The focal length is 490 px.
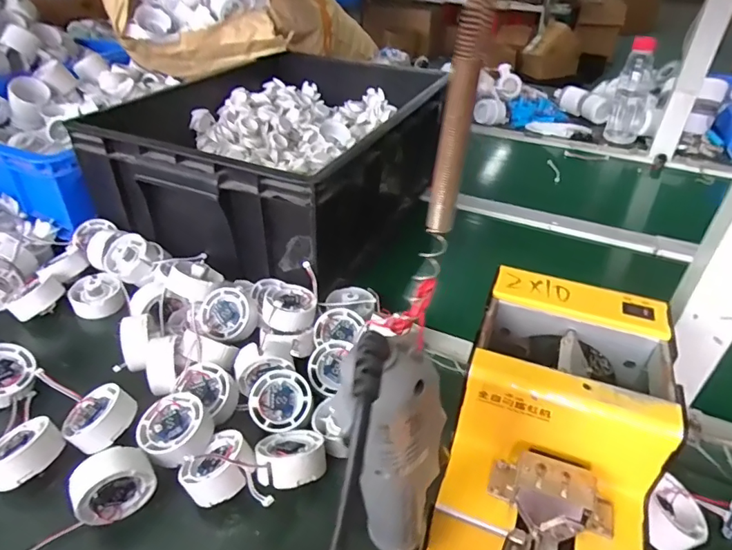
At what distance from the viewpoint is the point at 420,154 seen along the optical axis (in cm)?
79.6

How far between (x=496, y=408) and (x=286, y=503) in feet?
0.607

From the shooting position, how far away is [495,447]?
0.332 metres

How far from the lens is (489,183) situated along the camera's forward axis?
3.978ft

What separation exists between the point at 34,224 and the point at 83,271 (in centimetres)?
12.7

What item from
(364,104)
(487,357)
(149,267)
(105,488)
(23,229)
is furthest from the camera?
(364,104)

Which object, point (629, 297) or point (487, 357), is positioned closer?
point (487, 357)

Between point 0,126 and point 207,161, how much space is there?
593mm

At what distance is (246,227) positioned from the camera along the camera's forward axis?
0.554 m

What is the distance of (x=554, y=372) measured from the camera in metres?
0.301

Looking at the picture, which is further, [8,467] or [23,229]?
[23,229]

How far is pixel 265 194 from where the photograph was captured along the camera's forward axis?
500 mm

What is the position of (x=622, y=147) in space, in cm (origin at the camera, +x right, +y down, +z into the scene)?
(52.5, -26.1, 100.6)

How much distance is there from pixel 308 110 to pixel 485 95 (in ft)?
1.595

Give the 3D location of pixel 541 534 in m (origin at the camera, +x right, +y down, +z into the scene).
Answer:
(0.106, 0.157, 0.299)

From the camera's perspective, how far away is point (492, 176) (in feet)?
3.912

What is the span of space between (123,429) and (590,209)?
1057 mm

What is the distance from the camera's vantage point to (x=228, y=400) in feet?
1.445

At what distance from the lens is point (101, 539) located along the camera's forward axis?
1.203ft

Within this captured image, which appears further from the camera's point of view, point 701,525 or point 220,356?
point 220,356

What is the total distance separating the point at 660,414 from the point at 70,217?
2.187ft

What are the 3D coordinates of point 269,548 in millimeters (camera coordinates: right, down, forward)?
(-71, 203, 364)

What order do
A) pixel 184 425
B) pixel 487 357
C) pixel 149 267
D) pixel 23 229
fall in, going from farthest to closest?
pixel 23 229, pixel 149 267, pixel 184 425, pixel 487 357
